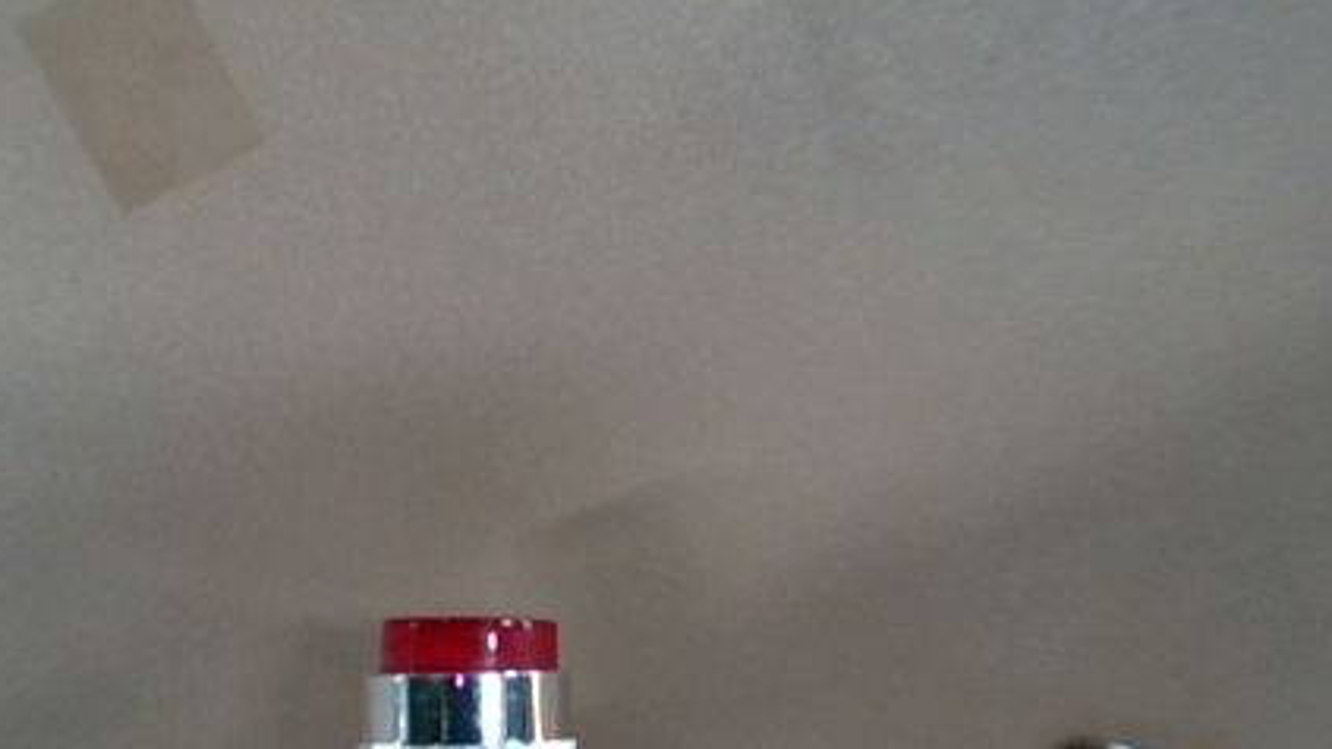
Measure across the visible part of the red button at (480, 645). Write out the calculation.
Physical size: about 2.3 cm
Edge pixels: (382, 645), (555, 645)
Apparent size = 555 - 382 = 173 px
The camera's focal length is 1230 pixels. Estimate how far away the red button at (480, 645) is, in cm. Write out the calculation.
Depth = focal length * physical size / apparent size = 1230 * 2.3 / 173 = 16.4 cm
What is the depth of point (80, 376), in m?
0.183
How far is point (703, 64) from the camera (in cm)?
17.7
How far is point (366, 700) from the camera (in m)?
0.161
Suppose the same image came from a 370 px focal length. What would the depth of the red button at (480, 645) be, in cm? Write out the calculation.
Depth = focal length * physical size / apparent size = 370 * 2.3 / 173 = 4.9 cm
